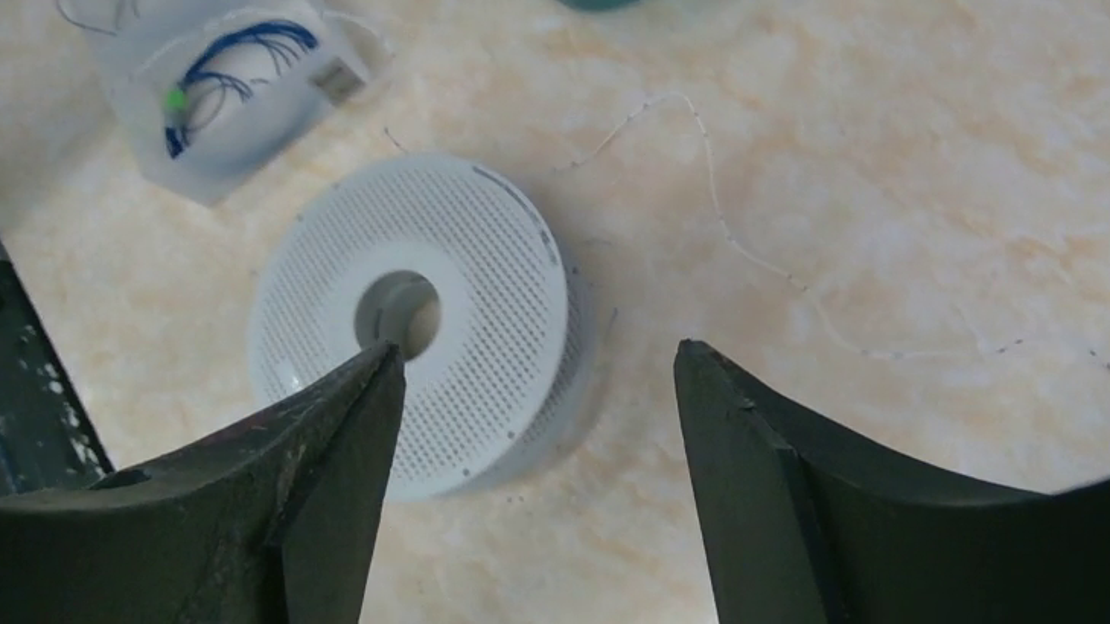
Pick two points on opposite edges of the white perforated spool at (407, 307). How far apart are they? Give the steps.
Actual size: about 20.6 cm
Edge pixels: (298, 221), (562, 430)
Size in the image = sqrt((562 - 298)^2 + (430 - 221)^2) = 337 px
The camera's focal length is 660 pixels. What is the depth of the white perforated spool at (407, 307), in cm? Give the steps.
Depth = focal length * actual size / size in the image = 660 * 20.6 / 337 = 40.3 cm
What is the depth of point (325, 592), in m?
0.097
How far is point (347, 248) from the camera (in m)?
0.392
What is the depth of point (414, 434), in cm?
34.8
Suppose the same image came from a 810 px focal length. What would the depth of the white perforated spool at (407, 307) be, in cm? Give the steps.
Depth = focal length * actual size / size in the image = 810 * 20.6 / 337 = 49.5 cm
